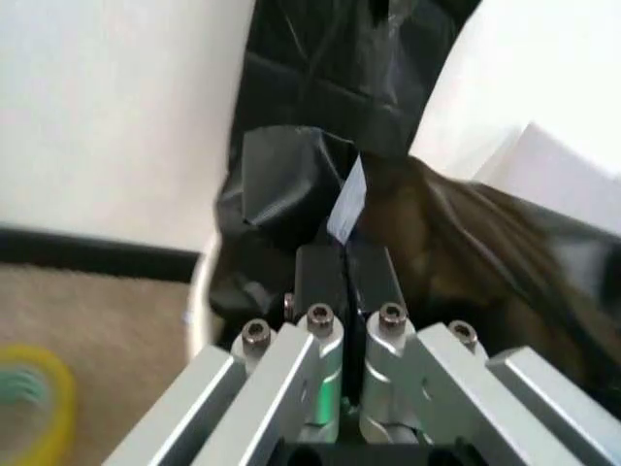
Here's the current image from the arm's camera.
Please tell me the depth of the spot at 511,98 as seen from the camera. Depth: 59.0 cm.
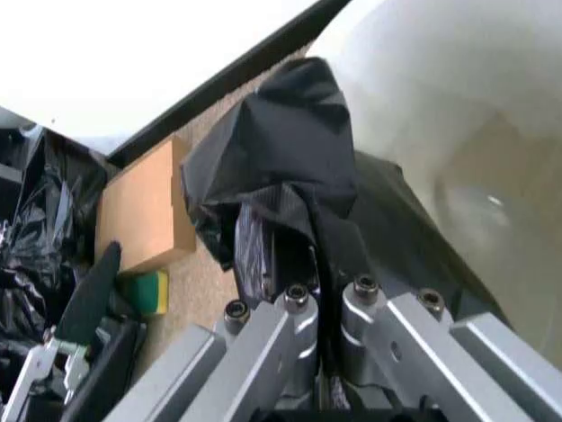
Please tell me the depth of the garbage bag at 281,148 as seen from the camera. Depth: 12.5 cm.
